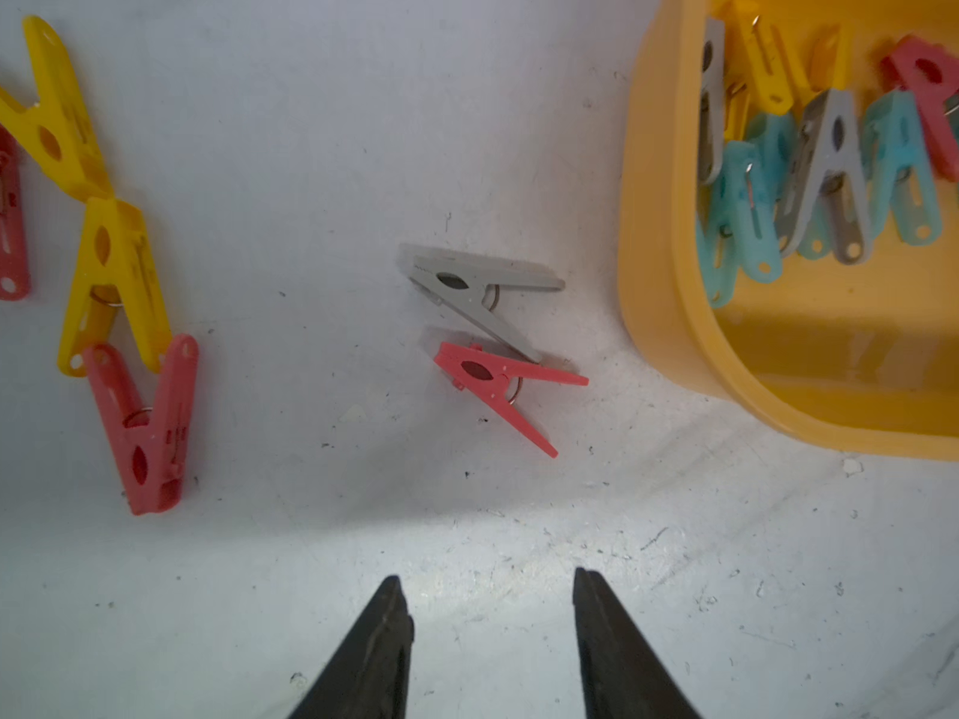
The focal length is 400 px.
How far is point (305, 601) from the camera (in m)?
0.145
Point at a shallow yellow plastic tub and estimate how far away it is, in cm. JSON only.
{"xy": [883, 355], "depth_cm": 16.5}
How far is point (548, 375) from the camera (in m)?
0.146
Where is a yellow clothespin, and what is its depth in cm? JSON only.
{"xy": [52, 130], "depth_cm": 12.7}
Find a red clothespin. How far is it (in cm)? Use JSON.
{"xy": [483, 372], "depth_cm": 14.4}
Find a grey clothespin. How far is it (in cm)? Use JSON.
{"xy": [456, 280], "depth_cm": 14.9}
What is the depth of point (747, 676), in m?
0.165
